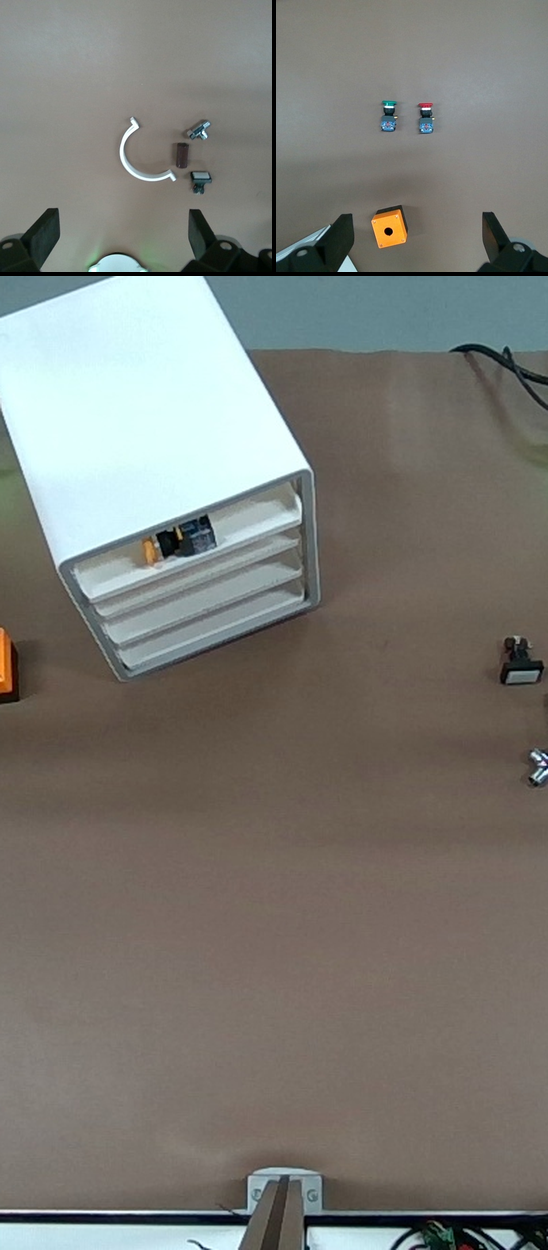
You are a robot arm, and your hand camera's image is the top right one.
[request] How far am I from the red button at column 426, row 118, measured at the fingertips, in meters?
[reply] 0.415 m
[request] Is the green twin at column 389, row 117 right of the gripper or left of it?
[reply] Left
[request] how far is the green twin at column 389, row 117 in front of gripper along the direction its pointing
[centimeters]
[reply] 41.2 cm
